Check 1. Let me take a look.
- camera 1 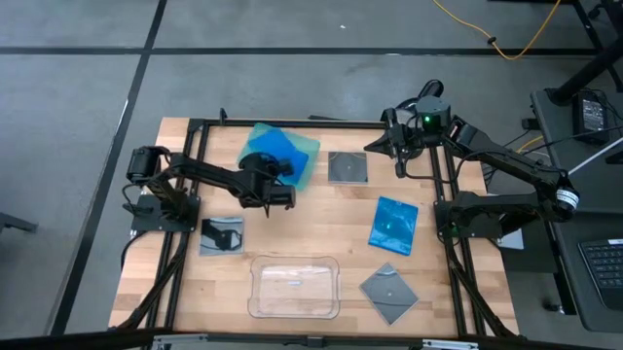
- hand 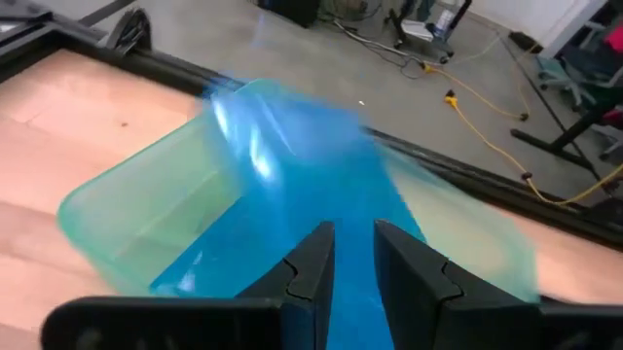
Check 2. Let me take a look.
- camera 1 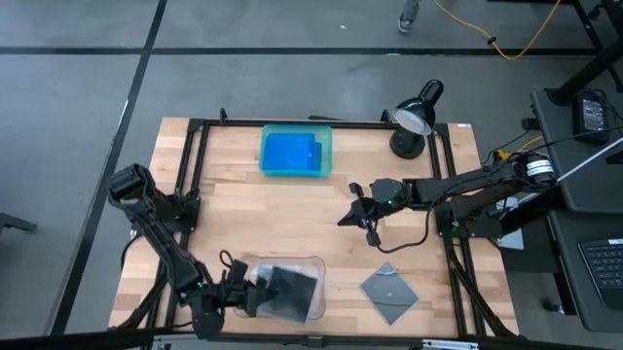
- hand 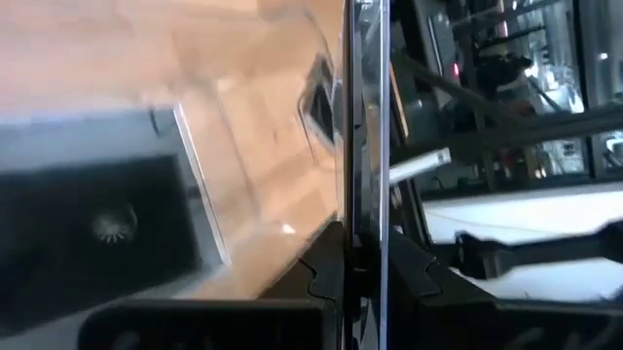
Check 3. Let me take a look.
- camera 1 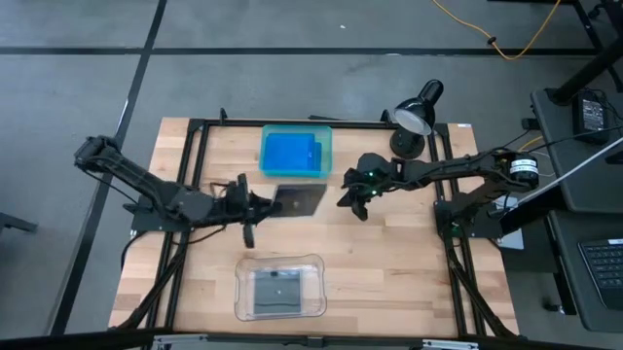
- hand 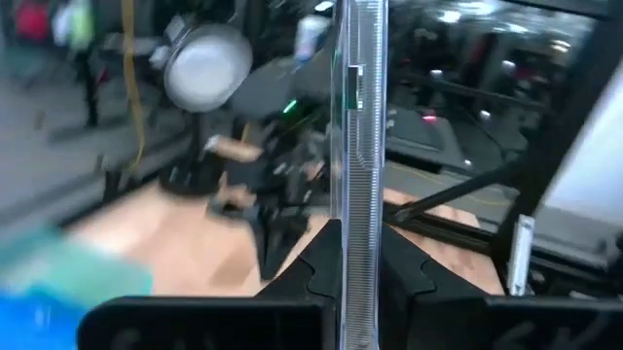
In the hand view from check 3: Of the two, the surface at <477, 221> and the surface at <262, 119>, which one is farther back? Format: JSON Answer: {"result": "surface at <477, 221>"}
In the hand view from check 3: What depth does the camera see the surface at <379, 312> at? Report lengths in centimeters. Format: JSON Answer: {"result_cm": 8.6}
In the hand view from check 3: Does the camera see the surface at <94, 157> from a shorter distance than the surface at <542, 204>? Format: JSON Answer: {"result": false}
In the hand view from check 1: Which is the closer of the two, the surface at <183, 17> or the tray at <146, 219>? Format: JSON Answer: {"result": "tray at <146, 219>"}
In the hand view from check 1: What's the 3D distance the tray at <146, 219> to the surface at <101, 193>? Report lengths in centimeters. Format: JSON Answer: {"result_cm": 3.8}
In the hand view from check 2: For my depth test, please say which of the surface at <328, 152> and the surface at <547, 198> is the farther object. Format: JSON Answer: {"result": "surface at <547, 198>"}
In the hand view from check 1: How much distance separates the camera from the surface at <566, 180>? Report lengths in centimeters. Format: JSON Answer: {"result_cm": 246.9}
